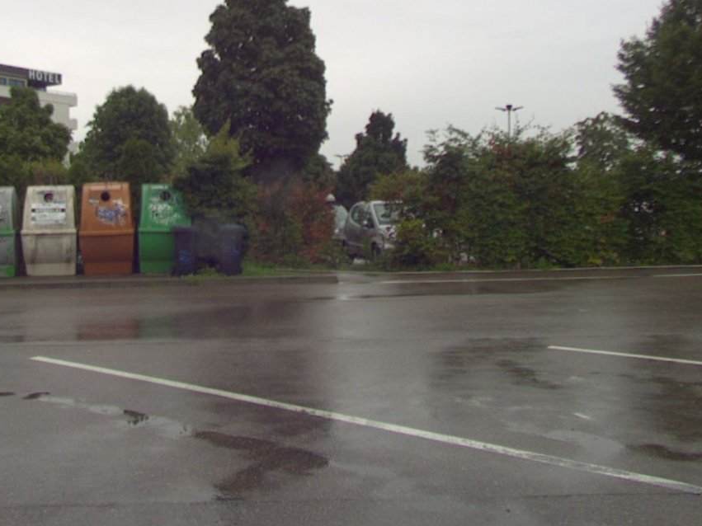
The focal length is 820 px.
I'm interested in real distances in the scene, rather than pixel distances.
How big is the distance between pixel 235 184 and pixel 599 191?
25.7ft

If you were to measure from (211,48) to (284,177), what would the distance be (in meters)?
3.52

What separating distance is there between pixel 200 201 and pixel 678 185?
1000 cm

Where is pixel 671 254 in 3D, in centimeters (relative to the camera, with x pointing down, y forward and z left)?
(-23, 1843, -647)

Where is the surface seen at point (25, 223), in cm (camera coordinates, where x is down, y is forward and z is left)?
(-67, 1436, 596)

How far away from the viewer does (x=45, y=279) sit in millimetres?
14833

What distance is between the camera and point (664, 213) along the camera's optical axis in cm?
1857

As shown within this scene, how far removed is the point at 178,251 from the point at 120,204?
146 cm

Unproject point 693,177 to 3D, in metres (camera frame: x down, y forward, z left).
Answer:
(-1.85, 19.25, -7.24)

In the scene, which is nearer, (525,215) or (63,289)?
(63,289)

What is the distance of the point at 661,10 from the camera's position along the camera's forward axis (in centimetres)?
1979

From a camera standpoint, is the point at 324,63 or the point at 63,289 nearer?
the point at 63,289

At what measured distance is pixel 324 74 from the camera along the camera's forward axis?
20.1m

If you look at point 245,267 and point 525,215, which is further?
point 525,215

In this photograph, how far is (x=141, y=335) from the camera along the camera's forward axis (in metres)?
15.0

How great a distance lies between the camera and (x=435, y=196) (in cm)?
1759

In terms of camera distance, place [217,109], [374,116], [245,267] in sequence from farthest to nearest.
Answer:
1. [374,116]
2. [217,109]
3. [245,267]

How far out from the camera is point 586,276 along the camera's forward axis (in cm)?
1788

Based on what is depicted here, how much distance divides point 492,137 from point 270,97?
16.0 ft

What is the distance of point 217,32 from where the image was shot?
19.1m

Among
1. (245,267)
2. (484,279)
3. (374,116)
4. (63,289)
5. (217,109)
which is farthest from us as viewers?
(374,116)

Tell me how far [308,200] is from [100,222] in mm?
7083

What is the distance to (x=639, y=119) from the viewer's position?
19430 millimetres
